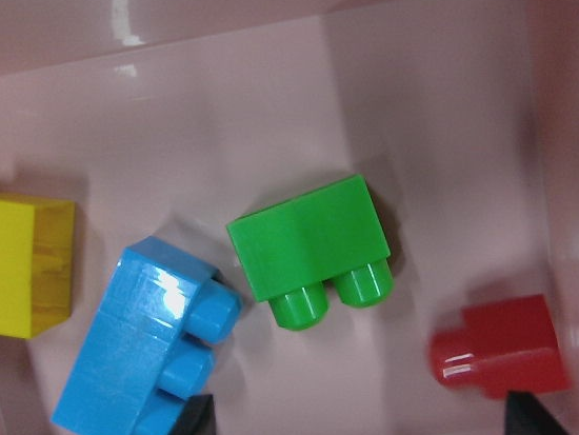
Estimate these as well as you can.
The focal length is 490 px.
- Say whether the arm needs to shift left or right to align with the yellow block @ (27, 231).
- Looks like left.
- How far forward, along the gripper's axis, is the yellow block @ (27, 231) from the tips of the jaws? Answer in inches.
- 2.6 inches in the pointing direction.
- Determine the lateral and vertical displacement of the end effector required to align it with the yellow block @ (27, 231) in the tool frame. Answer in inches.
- It's 5.7 inches to the left and 1.9 inches up in the gripper's frame.
